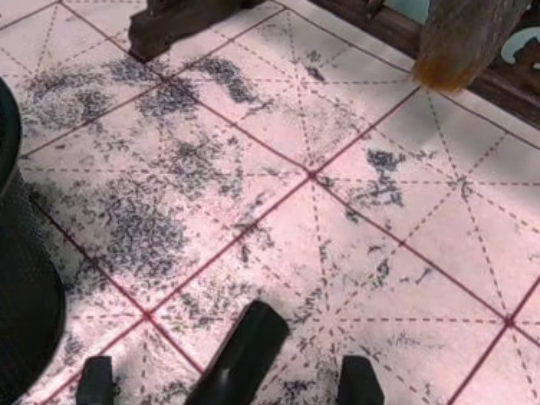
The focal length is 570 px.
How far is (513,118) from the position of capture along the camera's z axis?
302mm

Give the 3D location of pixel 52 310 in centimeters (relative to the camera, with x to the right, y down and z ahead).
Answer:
(-7.7, 3.8, 19.3)

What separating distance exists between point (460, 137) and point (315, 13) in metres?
0.12

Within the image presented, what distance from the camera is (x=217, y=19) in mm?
322

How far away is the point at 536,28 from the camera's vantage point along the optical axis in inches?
8.99

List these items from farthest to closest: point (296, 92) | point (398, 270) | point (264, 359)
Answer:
point (296, 92) > point (398, 270) > point (264, 359)

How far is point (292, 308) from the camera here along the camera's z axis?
0.22 meters

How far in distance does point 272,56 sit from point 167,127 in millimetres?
78

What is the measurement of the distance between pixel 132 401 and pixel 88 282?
1.99 inches

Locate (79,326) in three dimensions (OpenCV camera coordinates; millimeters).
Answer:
(-71, 46, 204)

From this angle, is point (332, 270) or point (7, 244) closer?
point (7, 244)

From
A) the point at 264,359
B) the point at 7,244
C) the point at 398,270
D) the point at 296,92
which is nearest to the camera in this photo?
the point at 7,244

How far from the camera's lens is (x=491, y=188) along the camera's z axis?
271mm

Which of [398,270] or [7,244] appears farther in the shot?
[398,270]

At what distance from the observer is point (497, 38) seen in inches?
7.61

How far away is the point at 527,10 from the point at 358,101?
102mm

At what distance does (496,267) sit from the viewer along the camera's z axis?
0.799ft

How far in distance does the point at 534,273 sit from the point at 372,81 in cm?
12.6

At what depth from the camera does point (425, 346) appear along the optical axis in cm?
21.7

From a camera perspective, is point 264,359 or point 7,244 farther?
point 264,359

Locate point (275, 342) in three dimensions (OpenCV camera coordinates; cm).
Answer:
(0.1, 4.8, 19.7)

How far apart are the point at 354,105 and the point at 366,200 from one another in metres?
0.06

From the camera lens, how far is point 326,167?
0.876 ft
